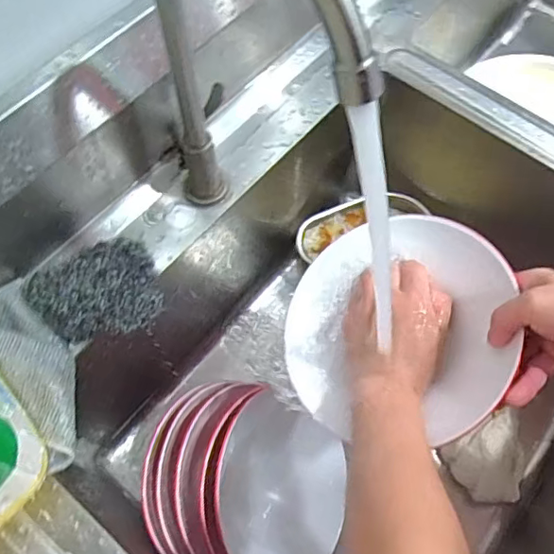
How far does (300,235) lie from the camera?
0.72m

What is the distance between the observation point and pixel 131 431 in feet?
2.16

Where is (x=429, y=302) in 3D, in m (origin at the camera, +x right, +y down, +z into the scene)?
(0.130, 0.021, 0.467)

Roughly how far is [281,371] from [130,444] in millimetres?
271

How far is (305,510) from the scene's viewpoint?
613 mm

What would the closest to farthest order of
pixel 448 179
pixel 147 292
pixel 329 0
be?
pixel 329 0 → pixel 147 292 → pixel 448 179

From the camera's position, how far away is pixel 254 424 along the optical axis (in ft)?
2.08

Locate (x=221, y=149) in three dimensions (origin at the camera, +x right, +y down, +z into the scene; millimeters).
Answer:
(-54, -123, 532)

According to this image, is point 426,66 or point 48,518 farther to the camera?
point 426,66

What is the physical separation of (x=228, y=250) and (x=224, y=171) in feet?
0.73

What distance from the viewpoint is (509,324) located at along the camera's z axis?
1.326ft

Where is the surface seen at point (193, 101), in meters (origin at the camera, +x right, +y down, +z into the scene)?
(-0.064, -0.135, 0.422)

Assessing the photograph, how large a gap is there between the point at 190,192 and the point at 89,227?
0.10m

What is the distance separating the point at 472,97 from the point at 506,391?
12.76 inches

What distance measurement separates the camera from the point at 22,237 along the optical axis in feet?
1.52

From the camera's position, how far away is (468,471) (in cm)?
61.1

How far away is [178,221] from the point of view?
0.51 m

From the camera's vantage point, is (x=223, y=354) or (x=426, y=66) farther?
(x=223, y=354)

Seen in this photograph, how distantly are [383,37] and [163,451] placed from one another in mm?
497

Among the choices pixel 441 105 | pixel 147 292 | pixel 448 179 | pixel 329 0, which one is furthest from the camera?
pixel 448 179

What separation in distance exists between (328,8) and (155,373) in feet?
1.71

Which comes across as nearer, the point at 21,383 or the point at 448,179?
the point at 21,383

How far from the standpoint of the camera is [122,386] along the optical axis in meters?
0.66
